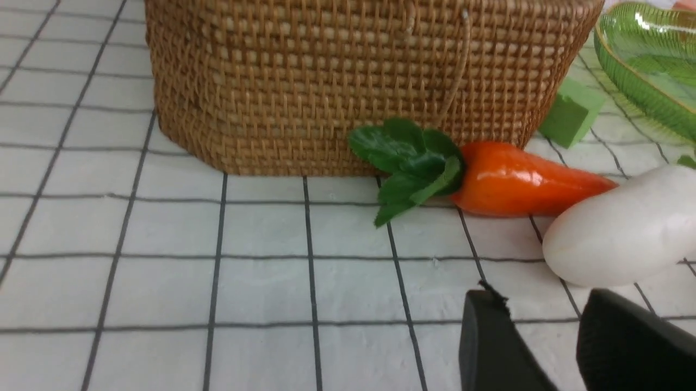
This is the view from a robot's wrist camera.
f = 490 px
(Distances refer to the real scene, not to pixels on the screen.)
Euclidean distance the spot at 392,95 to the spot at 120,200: 16.1 centimeters
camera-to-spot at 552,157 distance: 36.6 centimeters
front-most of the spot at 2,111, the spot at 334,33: the spot at 334,33
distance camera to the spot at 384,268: 26.8 centimeters
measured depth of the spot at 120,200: 27.2 centimeters
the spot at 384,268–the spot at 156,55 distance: 17.5 centimeters
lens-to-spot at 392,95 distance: 27.6 centimeters
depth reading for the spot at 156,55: 27.8 centimeters
